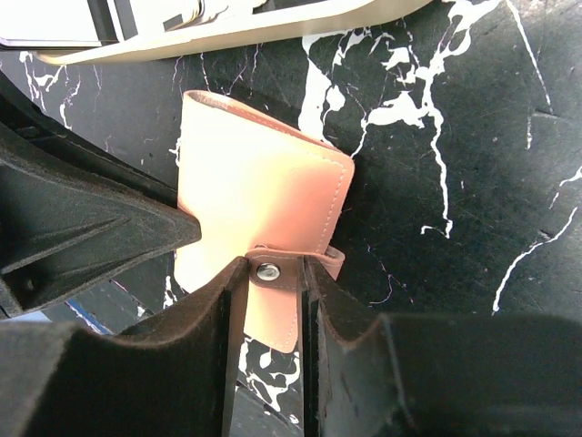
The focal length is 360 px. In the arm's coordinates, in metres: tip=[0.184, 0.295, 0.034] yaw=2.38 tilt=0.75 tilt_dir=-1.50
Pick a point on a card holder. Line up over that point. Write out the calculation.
Card holder: at (264, 186)
Spot straight below the gripper: (274, 260)
Error right in the picture ~ -0.006 m
Error up in the picture ~ 0.031 m
Picture right, in the arm's axes = (cos(yaw), sin(yaw)) = (cos(2.38), sin(2.38)) = (-0.724, 0.690)
Picture up, in the arm's axes = (-sin(yaw), cos(yaw)) = (-0.690, -0.724)
Move = error right * picture right + error up * picture up = -0.006 * (-0.724, 0.690) + 0.031 * (-0.690, -0.724) = (-0.017, -0.027) m
New position = tip + move = (0.184, 0.295) + (-0.017, -0.027) = (0.167, 0.268) m
Length of the move = sqrt((-0.017)**2 + (-0.027)**2) = 0.032 m
Lined up to begin with (within 0.02 m)? 0.032 >= 0.02, so no
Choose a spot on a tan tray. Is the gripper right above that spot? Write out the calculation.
Tan tray: at (328, 15)
Spot straight below the gripper: (274, 260)
Error right in the picture ~ 0.035 m
Error up in the picture ~ 0.085 m
Picture right, in the arm's axes = (cos(yaw), sin(yaw)) = (cos(2.38), sin(2.38)) = (-0.724, 0.690)
Picture up, in the arm's axes = (-sin(yaw), cos(yaw)) = (-0.690, -0.724)
Move = error right * picture right + error up * picture up = 0.035 * (-0.724, 0.690) + 0.085 * (-0.690, -0.724) = (-0.084, -0.037) m
New position = tip + move = (0.184, 0.295) + (-0.084, -0.037) = (0.100, 0.258) m
Length of the move = sqrt((-0.084)**2 + (-0.037)**2) = 0.092 m
Lined up (within 0.02 m)? 0.092 >= 0.02, so no
